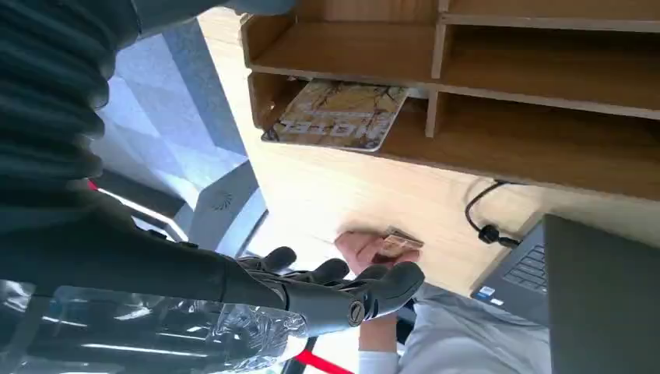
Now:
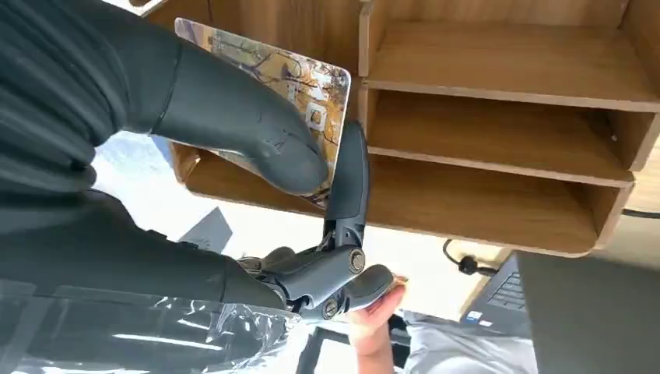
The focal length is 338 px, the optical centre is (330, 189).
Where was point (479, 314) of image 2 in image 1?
[492, 291]
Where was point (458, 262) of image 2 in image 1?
[478, 229]
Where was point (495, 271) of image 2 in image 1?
[517, 243]
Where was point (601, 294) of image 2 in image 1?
[631, 273]
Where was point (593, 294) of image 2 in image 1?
[623, 272]
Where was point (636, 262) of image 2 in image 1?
out of view
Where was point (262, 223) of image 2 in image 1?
[285, 167]
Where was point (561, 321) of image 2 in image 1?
[582, 291]
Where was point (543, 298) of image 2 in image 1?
[566, 267]
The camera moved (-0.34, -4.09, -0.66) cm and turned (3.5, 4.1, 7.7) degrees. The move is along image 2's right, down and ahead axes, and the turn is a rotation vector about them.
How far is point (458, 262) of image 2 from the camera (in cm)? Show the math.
Match in image 1: (478, 229)
Lens distortion: small
Without the rotation = (478, 229) rotated by (-3.5, -4.1, -7.7) degrees = (456, 230)
Parallax in y = 230 - 262 = -32 px
Pixels from centre = 230 - 189 = 41 px
Depth = (focal length · move down - pixels from centre · move ahead) / parallax = (338 · (-4.09) - 41 · (-0.66)) / (-32) = (-1382.42 - (-27.06)) / (-32) = -1355.36 / (-32) = 42.4 cm
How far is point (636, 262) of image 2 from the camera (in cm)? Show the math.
Match in image 1: out of view, so can't triangulate
Depth ≈ 32.9 cm
